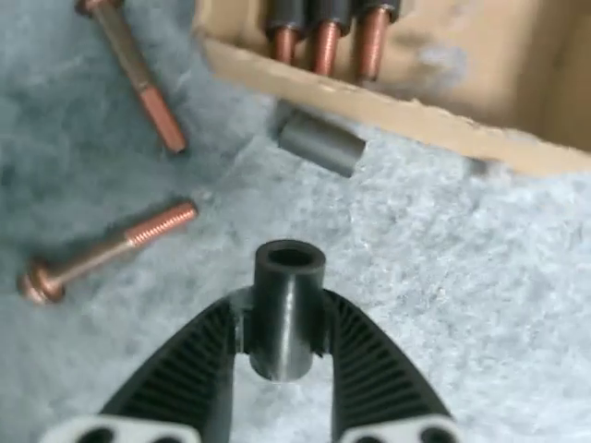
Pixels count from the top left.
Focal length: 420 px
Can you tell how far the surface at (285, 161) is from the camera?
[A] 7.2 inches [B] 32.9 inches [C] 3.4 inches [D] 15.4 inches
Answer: A
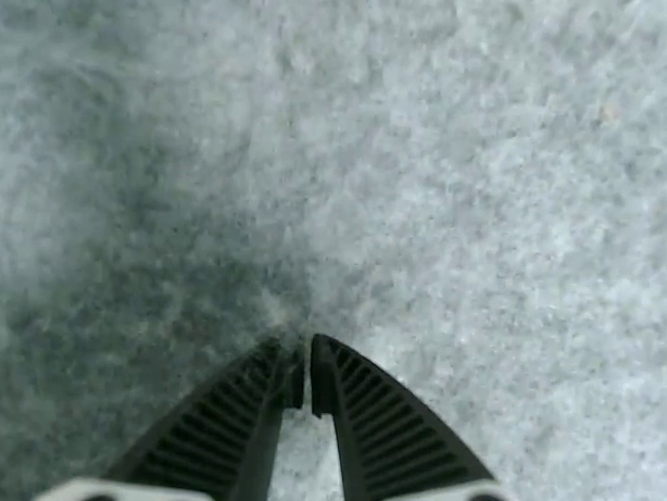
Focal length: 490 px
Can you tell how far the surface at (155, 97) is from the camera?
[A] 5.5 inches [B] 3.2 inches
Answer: A
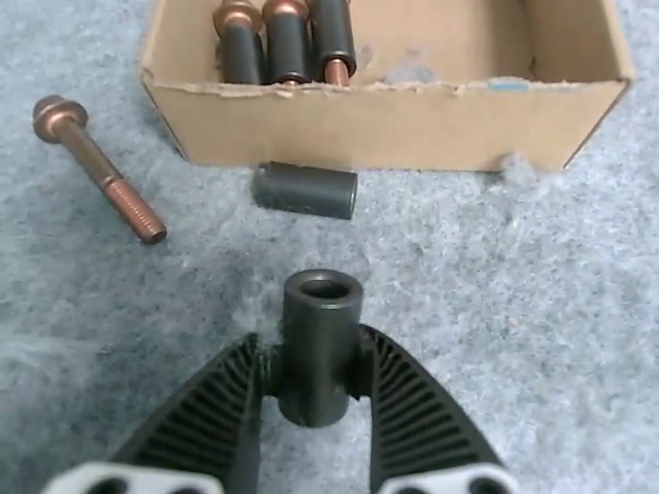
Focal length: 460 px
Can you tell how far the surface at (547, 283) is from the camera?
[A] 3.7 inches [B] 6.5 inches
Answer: B
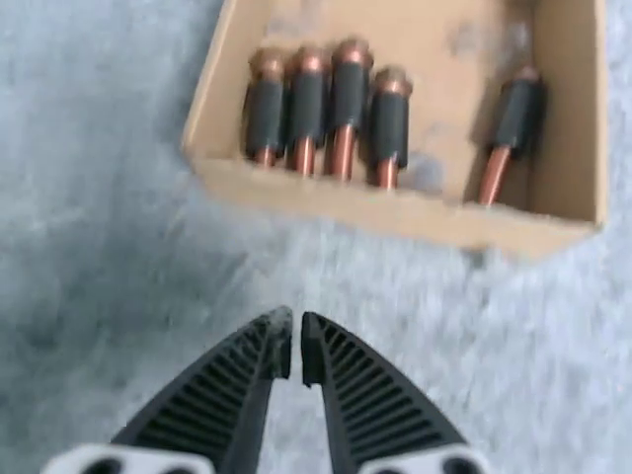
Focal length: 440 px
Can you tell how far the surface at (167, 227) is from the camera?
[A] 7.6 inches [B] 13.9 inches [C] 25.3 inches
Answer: A
